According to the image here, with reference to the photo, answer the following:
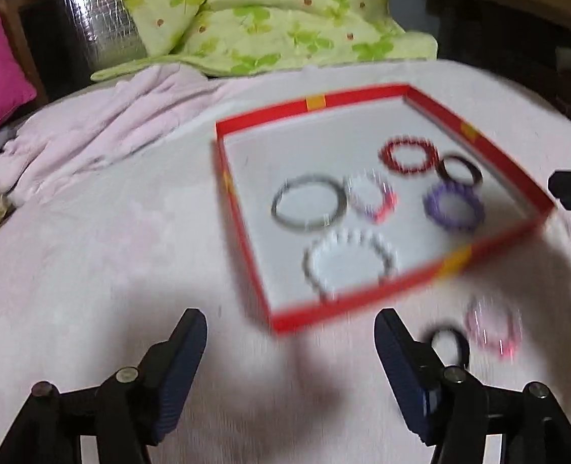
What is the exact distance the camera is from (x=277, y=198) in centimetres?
27.1

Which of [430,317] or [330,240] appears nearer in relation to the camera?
[430,317]

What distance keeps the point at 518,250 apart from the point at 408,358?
20.1cm

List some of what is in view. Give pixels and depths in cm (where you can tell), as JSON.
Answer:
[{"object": "pink bedspread", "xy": [87, 291], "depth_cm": 23.2}, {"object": "small black ring", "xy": [451, 343]}, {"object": "shallow red box", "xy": [339, 301], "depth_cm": 17.5}, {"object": "pink beaded bracelet", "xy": [491, 324]}]

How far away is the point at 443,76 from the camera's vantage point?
0.497m

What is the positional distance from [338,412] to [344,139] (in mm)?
272

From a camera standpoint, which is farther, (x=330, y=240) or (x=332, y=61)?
(x=332, y=61)

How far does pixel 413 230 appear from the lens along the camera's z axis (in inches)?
9.13

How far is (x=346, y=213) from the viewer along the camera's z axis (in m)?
0.251

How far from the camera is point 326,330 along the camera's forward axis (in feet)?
0.626

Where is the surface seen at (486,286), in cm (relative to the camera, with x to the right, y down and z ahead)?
(14.8, 4.0, 19.1)

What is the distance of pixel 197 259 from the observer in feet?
0.811

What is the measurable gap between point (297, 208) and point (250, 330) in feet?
0.368

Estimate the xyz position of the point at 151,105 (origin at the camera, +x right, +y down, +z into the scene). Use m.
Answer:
(-0.211, -0.199, 0.428)

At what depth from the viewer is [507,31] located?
25.40 inches

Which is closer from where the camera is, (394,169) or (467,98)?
(394,169)

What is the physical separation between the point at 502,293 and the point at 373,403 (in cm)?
12.4

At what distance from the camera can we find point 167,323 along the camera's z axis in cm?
20.6
